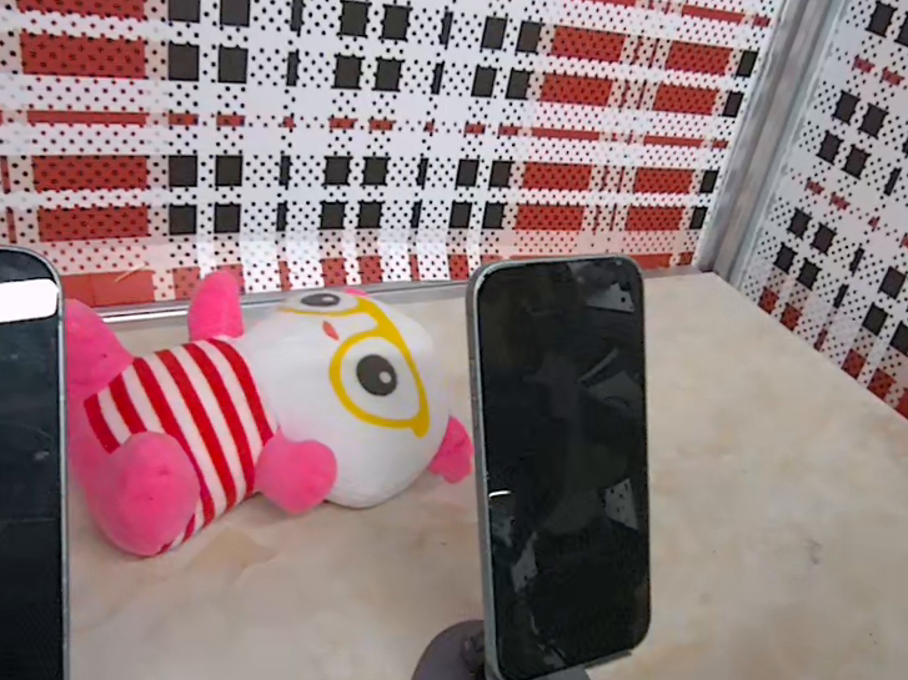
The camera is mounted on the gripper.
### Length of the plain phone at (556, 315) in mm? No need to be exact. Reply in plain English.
About 144 mm.

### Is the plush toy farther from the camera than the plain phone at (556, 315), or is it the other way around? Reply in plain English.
The plush toy is the farther one.

